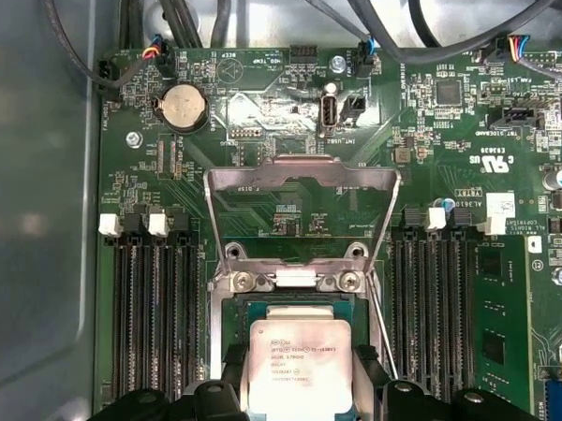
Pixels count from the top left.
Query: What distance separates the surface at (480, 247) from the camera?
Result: Its depth is about 0.157 meters.
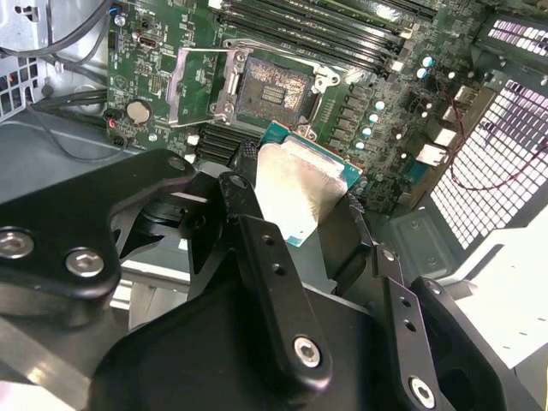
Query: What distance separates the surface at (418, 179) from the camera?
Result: Its depth is about 0.333 meters.
